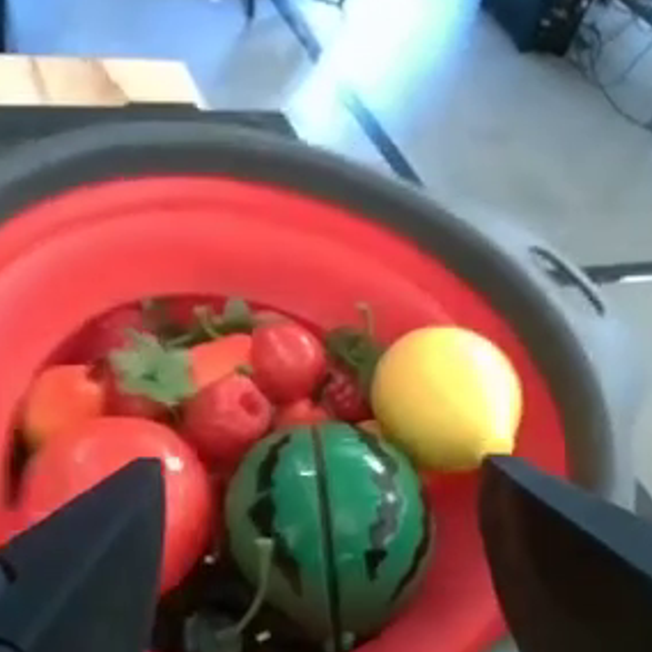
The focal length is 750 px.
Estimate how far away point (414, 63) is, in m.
2.74
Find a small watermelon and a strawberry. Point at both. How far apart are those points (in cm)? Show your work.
Small watermelon: at (324, 497), depth: about 18.8 cm
Strawberry: at (228, 409), depth: about 21.1 cm
Difference in the image plane: about 3.3 cm
Depth difference = 21.1 - 18.8 = 2.3 cm
Straight-line distance = sqrt(difference in the image plane^2 + depth difference^2) = sqrt(3.3^2 + 2.3^2) = 4.0 cm
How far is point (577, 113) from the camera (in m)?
2.76
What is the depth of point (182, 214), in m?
0.26
